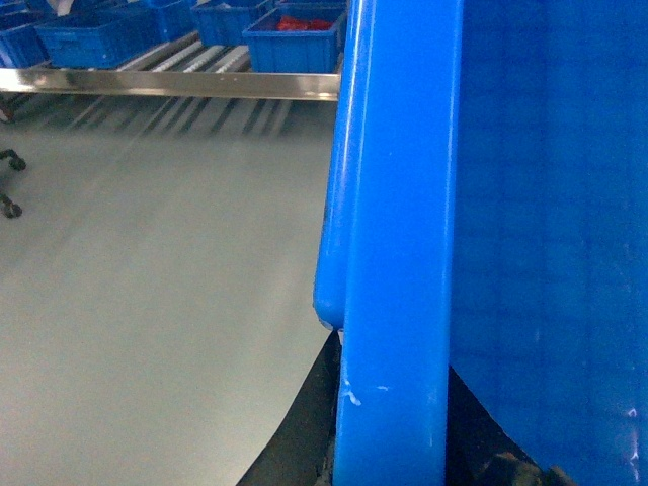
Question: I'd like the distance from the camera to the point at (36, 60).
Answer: 173.7 centimetres

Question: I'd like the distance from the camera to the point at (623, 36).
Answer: 22.8 centimetres

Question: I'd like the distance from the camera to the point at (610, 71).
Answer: 22.5 centimetres

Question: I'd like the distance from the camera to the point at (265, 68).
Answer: 155.8 centimetres

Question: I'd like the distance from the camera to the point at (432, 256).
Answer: 6.3 centimetres

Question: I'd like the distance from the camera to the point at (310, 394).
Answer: 7.3 centimetres

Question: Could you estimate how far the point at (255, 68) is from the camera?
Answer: 156.2 centimetres

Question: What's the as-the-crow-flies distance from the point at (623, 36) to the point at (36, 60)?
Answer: 220.0 centimetres

